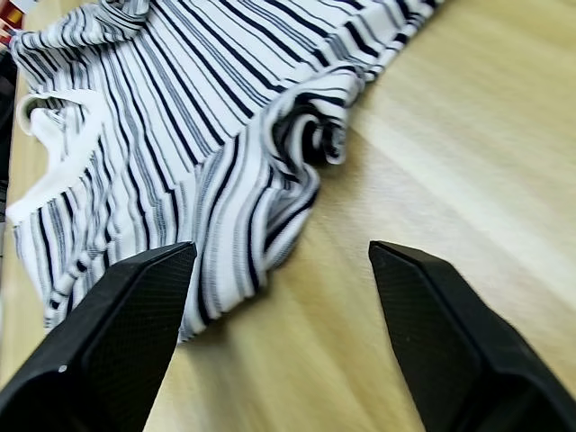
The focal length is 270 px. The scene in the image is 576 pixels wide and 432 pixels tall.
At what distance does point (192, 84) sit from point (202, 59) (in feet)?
0.07

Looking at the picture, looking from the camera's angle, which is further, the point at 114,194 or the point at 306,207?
the point at 114,194

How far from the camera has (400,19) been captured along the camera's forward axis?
128 mm

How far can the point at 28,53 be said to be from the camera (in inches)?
10.92

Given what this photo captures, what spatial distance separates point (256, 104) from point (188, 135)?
4.9 cm

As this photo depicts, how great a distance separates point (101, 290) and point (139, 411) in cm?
3.1

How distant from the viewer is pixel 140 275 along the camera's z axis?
6.6cm

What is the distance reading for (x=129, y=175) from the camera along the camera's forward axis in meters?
0.18

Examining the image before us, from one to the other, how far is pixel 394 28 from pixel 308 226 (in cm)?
10.4

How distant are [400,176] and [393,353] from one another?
0.218 feet

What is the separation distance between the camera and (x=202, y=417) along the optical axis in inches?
4.41

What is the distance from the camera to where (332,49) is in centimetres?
13.7

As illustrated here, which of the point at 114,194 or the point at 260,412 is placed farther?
the point at 114,194

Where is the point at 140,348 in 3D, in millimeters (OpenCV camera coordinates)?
(-35, 28, 66)

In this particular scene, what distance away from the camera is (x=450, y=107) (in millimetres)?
112

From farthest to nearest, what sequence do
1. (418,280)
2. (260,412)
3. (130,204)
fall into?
(130,204) → (260,412) → (418,280)

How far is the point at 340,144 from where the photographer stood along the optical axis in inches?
4.36

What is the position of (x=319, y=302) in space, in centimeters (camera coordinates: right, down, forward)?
(1.3, 2.8, 10.7)

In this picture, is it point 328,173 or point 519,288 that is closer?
point 519,288

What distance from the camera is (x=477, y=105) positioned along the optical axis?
10.8 centimetres

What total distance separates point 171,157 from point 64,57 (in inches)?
9.49

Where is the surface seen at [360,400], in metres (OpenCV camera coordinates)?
(0.024, 0.056, 0.091)

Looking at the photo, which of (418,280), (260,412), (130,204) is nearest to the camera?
(418,280)
